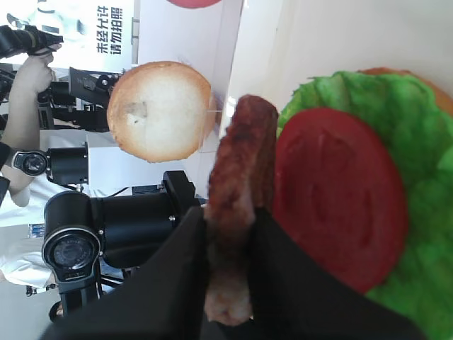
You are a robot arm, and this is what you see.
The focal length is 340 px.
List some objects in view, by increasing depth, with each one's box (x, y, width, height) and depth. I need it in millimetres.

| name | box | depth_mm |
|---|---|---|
| green lettuce leaf | [277, 72, 176, 268] | 127 |
| red tomato slice | [274, 108, 134, 185] | 144 |
| burger bun | [107, 62, 108, 100] | 304 |
| black camera | [42, 171, 158, 143] | 438 |
| white sign | [0, 0, 134, 72] | 2737 |

